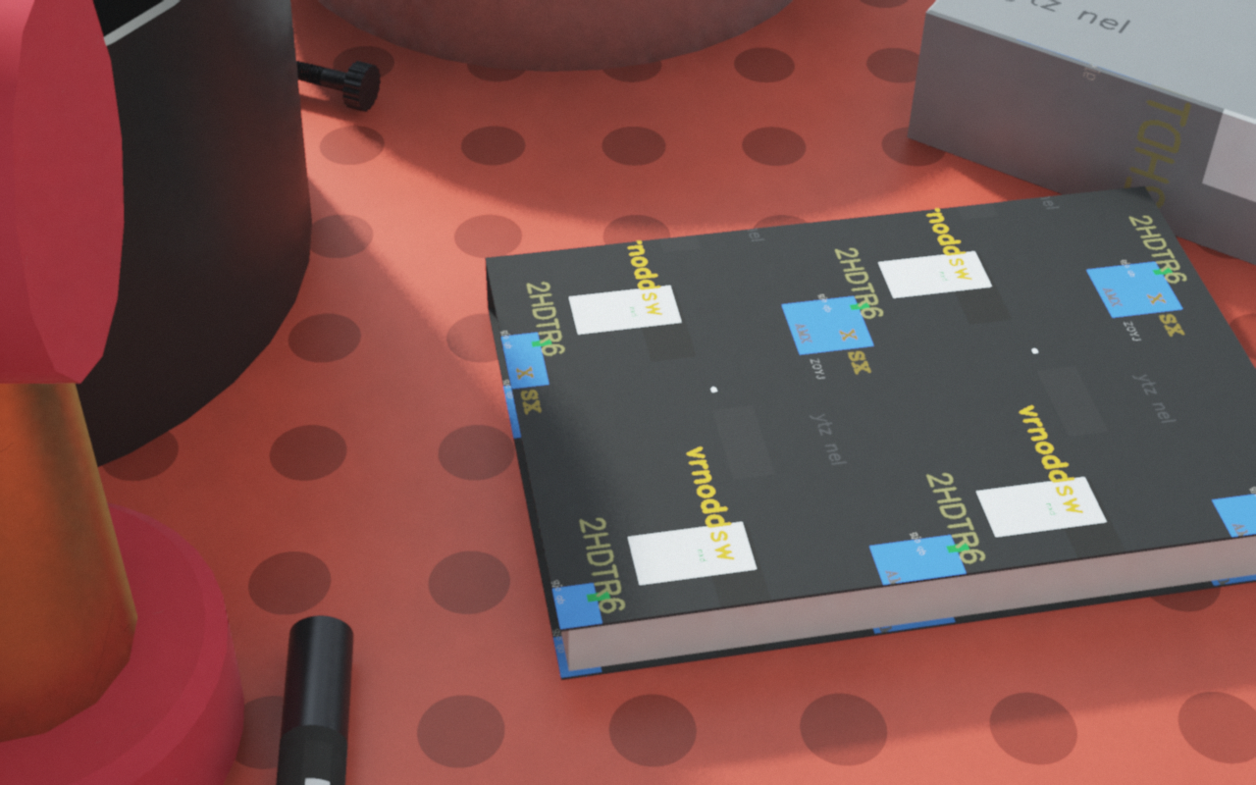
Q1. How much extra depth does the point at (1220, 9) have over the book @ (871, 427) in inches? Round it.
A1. About 3 inches

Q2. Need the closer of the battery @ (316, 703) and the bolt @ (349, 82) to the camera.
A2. The battery

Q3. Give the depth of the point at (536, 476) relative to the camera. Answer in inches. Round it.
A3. About 17 inches

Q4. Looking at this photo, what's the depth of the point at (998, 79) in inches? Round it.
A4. About 21 inches

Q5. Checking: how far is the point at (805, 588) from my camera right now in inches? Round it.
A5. About 16 inches

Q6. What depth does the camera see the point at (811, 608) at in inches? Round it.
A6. About 17 inches

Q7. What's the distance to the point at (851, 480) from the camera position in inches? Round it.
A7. About 17 inches

